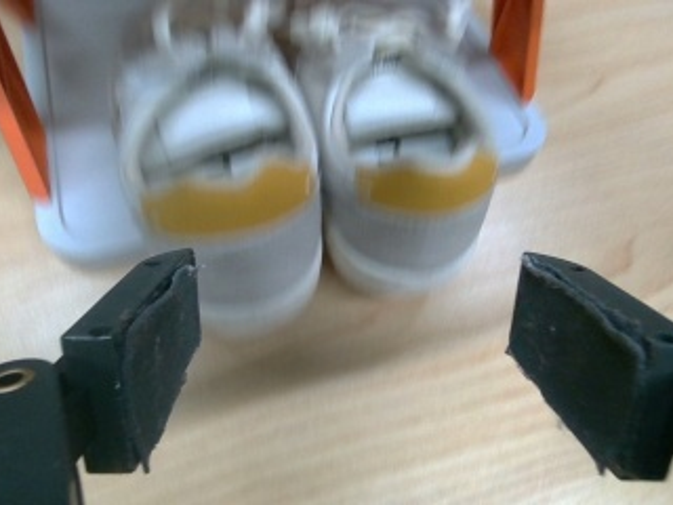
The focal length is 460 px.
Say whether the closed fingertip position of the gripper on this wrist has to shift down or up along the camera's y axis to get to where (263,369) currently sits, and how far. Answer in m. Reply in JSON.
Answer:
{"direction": "down", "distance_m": 0.038}

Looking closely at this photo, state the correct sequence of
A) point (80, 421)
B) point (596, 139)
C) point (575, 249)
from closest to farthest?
1. point (80, 421)
2. point (575, 249)
3. point (596, 139)

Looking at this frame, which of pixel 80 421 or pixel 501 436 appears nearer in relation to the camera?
pixel 80 421

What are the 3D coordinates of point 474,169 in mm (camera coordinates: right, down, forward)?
(41, -25, 139)

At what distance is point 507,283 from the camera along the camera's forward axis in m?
0.208

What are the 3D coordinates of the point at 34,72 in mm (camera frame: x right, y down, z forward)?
(-146, -87, 212)

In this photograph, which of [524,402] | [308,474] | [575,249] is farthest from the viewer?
[575,249]

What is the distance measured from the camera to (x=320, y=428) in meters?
0.171

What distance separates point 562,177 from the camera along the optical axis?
238mm

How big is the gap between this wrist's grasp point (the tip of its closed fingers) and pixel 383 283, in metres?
0.055

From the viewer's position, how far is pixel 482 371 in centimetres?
18.9

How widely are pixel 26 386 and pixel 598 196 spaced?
252mm

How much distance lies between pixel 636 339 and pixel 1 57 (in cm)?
21.7

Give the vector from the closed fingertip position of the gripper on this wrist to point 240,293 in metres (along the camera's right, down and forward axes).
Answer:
(-0.032, 0.005, 0.024)

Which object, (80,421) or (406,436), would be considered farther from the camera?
(406,436)

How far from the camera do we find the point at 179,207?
0.119 metres

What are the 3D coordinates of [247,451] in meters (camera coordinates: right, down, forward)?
(-0.033, 0.072, 0.164)

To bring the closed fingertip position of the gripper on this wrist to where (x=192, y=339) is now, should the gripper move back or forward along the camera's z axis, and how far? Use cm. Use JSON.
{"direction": "back", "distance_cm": 2.2}

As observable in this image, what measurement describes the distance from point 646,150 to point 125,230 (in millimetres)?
268

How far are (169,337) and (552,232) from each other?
0.642 feet

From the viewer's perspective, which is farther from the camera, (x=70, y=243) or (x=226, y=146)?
(x=70, y=243)

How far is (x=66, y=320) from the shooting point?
175mm

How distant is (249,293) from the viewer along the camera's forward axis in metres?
0.139

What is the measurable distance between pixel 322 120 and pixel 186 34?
0.053 metres

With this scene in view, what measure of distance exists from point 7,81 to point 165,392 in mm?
159

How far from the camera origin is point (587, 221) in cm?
22.8

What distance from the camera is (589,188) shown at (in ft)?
0.779
